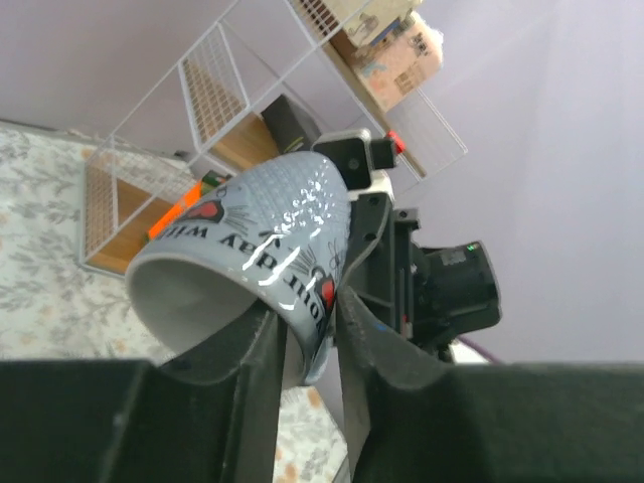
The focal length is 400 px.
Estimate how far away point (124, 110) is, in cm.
68.8
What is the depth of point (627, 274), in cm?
62.8
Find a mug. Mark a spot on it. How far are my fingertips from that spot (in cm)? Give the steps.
Where the fingertips would meet: at (310, 293), depth ≈ 14.9 cm
Mug: at (265, 236), depth ≈ 11.8 cm
Ahead = object depth − fingertip depth = 11.8 − 14.9 = -3.1 cm
Right of the fingertips ≈ -1.3 cm
Down from the fingertips ≈ -2.0 cm
Total distance = √(ahead² + right² + down²) = √((-3.1)² + (-1.3)² + (-2.0)²) = 3.9 cm
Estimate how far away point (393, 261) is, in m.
0.25
